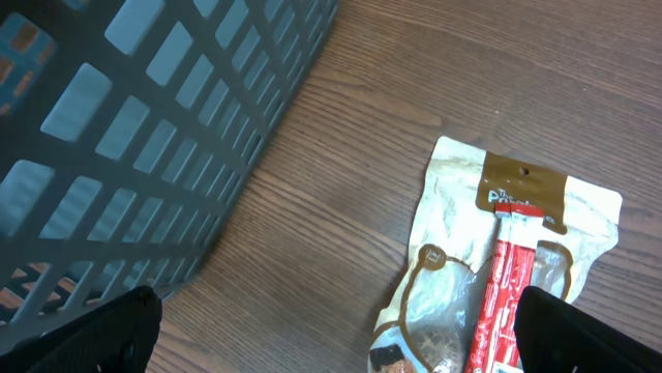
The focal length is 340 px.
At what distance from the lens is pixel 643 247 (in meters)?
0.27

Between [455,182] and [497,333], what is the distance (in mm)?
122

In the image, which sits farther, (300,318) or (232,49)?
(300,318)

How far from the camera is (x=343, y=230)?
0.30 meters

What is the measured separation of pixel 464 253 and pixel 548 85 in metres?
0.18

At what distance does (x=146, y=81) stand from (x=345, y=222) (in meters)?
0.20

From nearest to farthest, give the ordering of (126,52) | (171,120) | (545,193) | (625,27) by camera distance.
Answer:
(126,52) < (171,120) < (545,193) < (625,27)

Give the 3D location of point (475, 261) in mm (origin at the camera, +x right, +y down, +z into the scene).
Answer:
(114, 59, 267)

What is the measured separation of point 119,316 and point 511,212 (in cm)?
26.3

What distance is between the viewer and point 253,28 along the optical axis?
0.18 m

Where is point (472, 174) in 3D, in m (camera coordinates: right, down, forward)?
(0.122, -0.012, 0.293)

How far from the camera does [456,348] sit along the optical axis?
0.24 metres

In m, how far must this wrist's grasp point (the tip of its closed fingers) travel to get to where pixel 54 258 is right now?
0.11

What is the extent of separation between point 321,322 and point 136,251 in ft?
0.54

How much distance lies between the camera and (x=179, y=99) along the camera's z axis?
15.9cm

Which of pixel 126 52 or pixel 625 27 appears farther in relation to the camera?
pixel 625 27

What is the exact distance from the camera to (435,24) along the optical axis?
336 mm

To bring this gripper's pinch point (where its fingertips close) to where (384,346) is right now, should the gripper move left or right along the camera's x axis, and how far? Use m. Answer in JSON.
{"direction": "right", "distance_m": 0.041}

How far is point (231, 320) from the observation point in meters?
0.29

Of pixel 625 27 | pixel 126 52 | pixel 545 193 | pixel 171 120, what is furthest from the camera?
pixel 625 27

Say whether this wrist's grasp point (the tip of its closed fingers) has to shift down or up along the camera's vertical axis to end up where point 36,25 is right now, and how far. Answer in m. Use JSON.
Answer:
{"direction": "up", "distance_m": 0.077}

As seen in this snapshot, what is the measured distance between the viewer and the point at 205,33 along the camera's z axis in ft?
0.49

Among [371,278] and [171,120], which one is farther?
[371,278]

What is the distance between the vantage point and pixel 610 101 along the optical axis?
0.985ft

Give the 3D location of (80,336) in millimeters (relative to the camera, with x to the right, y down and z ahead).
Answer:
(-50, 29, 65)

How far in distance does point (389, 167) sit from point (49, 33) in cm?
25.4

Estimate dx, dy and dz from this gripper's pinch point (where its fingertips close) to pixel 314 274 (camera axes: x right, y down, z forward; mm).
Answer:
(-14, 42, 200)
